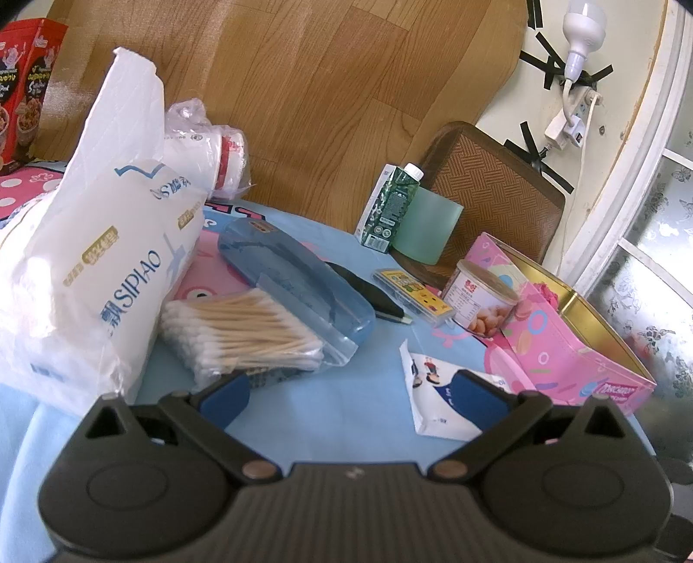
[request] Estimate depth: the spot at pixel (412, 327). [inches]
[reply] Approx. 11.4 inches
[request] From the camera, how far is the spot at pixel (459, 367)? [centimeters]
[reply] Approx. 25.9 centimeters
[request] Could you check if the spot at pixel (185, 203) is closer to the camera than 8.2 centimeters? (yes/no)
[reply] No
